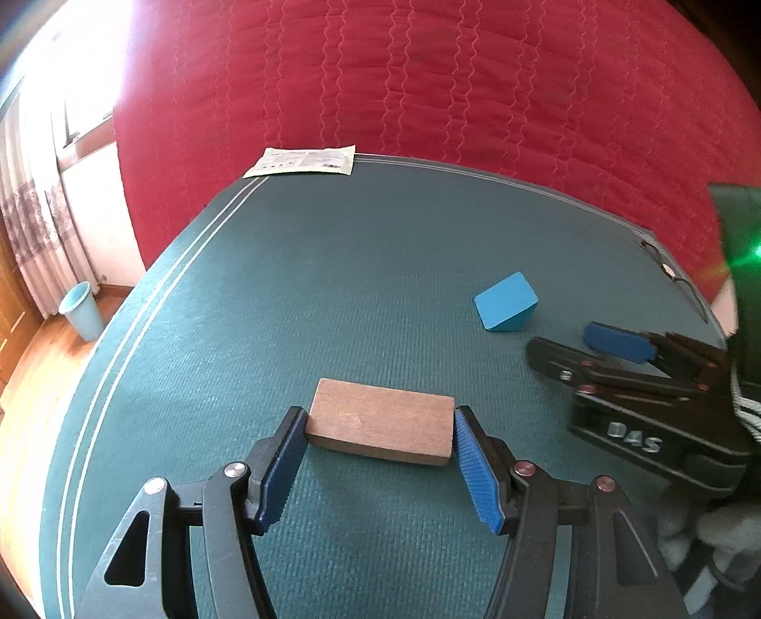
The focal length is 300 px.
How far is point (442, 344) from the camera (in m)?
0.169
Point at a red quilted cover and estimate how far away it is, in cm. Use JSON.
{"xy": [428, 95], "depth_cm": 33.2}
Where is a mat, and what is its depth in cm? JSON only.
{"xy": [332, 295], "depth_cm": 18.6}
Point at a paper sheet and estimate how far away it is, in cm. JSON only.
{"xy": [304, 161], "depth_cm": 34.1}
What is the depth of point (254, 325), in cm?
16.6
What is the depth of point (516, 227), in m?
0.277
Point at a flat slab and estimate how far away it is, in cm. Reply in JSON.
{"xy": [380, 431], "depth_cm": 11.1}
